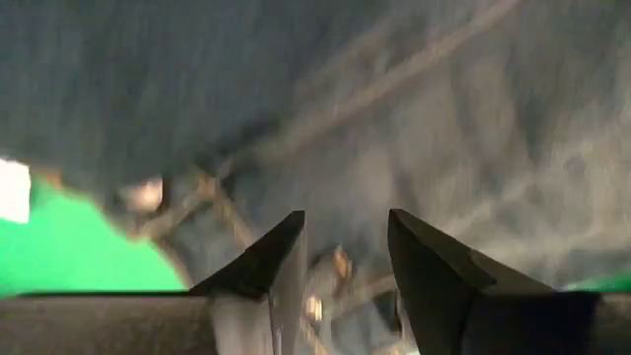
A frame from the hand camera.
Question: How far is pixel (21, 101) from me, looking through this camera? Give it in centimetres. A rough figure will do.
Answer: 10 cm.

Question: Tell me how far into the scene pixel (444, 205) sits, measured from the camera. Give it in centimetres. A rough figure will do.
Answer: 15 cm from the camera.

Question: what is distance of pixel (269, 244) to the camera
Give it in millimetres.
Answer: The depth is 78 mm.

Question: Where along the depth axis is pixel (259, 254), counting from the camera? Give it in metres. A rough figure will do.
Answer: It's 0.07 m away.

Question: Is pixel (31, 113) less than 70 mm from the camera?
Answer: No.

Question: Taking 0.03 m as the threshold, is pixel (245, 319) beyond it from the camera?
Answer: Yes.

